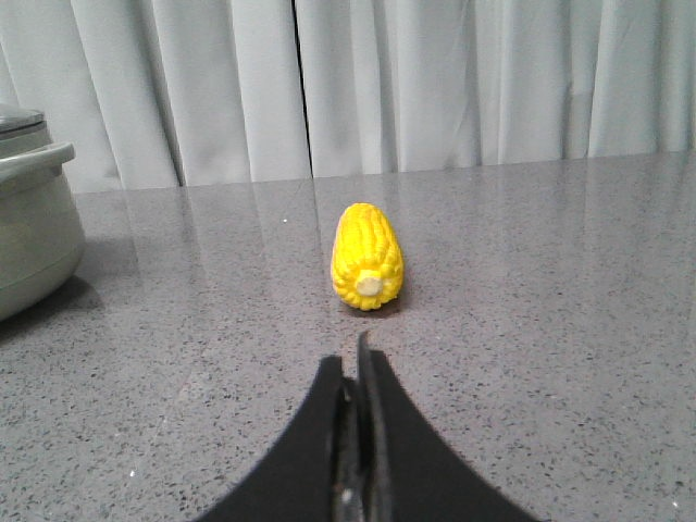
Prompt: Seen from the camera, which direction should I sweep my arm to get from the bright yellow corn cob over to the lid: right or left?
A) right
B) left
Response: B)

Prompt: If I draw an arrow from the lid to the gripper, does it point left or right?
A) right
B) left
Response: A)

